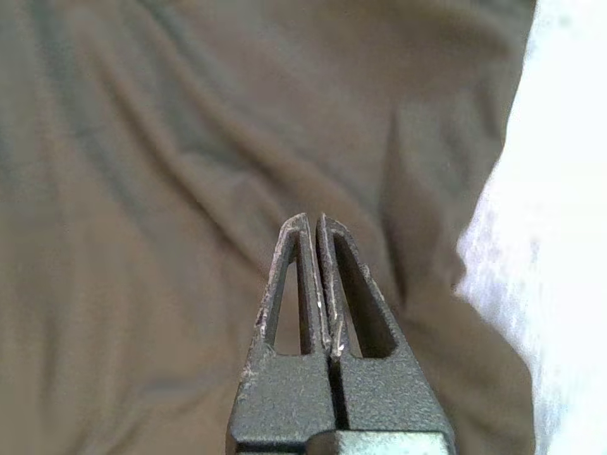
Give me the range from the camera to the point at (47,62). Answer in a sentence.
Seen from the camera, the point at (47,62) lies at a depth of 20.2 cm.
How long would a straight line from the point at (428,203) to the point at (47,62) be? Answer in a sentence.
The point at (47,62) lies at a distance from the point at (428,203) of about 20.1 cm.
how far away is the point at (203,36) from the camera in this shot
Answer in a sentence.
The camera is separated from the point at (203,36) by 19.2 cm.
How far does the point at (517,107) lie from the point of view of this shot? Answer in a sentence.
From where the picture was taken, the point at (517,107) is about 17.2 cm away.
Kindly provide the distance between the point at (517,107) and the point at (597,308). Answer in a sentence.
A straight line from the point at (517,107) to the point at (597,308) would be 8.8 cm long.
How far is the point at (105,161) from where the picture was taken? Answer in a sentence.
Relative to the camera, the point at (105,161) sits at a depth of 19.6 cm.
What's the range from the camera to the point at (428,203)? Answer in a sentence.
The point at (428,203) sits 17.8 cm from the camera.
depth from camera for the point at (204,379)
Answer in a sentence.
The point at (204,379) is at a depth of 19.4 cm.
